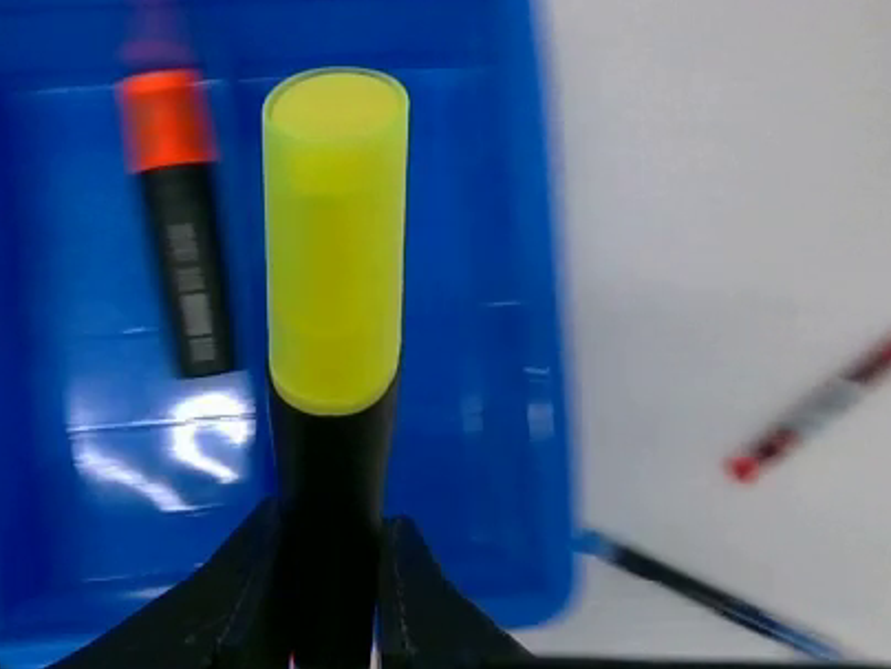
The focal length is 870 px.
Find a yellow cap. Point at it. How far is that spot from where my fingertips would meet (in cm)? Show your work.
Where the fingertips would meet: pixel (335, 526), depth ≈ 14.9 cm
Yellow cap: pixel (334, 122), depth ≈ 8.6 cm
Forward = object depth − fingertip depth = 8.6 − 14.9 = -6.3 cm
Right of the fingertips ≈ 0.2 cm
Down from the fingertips ≈ -4.7 cm
Straight-line distance = √(forward² + right² + down²) = √((-6.3)² + 0.2² + (-4.7)²) = 7.9 cm
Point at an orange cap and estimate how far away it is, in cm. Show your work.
Location: (162, 102)
Edges: (159, 70), (171, 164)
Size in the image = √((171 − 159)² + (164 − 70)²) = 95 px
True size ≈ 3.3 cm
Depth = focal length × true size / size in the image = 870 × 3.3 / 95 = 30.2 cm
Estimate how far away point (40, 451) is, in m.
0.31
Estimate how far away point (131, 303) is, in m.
0.31
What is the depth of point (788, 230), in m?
0.34
